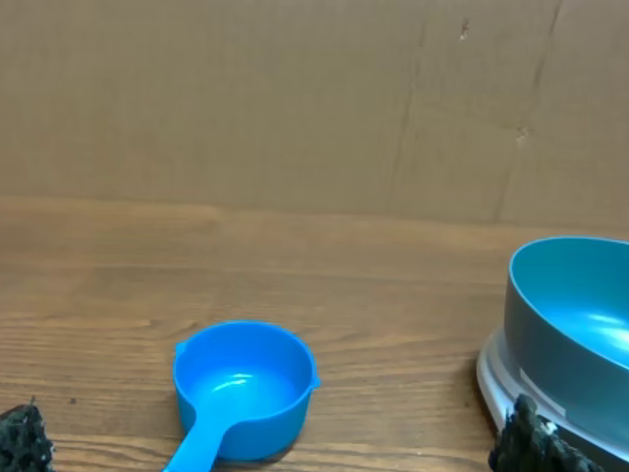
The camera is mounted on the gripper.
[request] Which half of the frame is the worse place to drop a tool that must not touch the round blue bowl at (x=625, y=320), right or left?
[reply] Right.
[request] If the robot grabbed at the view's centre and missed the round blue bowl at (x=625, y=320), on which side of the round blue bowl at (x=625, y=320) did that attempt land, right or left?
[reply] Left.
